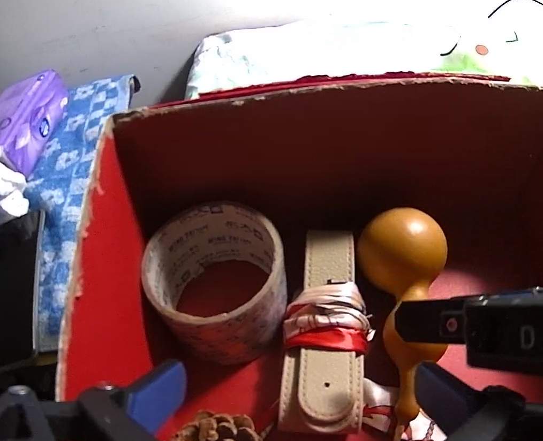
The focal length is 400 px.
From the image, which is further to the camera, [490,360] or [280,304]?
[280,304]

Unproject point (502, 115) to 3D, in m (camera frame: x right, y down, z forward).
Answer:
(0.145, -0.072, 0.219)

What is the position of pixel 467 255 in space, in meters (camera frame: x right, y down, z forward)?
(0.145, 0.023, 0.271)

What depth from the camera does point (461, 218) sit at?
11.45 inches

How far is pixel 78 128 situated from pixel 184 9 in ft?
0.79

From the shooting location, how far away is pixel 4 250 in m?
0.33

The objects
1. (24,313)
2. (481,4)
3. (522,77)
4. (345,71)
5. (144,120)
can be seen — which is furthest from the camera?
(481,4)

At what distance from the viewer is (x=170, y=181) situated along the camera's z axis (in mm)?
228

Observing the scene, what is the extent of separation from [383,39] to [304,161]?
0.38 metres

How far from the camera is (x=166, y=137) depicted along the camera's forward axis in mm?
206

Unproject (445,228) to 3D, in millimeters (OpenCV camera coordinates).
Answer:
(134, 4, 287)

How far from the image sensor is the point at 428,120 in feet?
0.72

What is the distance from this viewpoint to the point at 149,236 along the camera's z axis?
24.0cm

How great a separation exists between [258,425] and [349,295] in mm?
92

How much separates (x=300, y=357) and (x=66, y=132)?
416 mm

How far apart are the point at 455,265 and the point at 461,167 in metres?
0.07

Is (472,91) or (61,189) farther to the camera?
(61,189)

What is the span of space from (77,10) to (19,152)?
27.3cm

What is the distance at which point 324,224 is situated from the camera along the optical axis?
0.27m

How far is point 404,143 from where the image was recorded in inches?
9.14

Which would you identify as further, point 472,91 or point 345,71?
point 345,71

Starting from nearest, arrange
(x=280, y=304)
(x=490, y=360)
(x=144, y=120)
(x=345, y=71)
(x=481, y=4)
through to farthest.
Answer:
(x=490, y=360) → (x=144, y=120) → (x=280, y=304) → (x=345, y=71) → (x=481, y=4)

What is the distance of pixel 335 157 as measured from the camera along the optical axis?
0.23 metres
